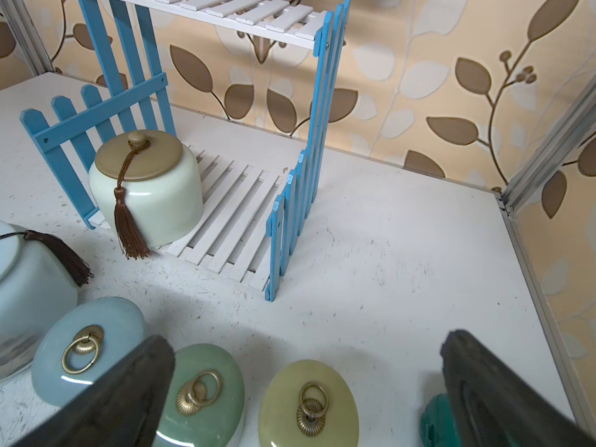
- Say whether the lid knob seen at (137, 137) is less than 40 cm from the pincer tips.
- yep
- Is the tassel seen at (79, 269) inside 20 cm of the manipulator's finger tips?
- nope
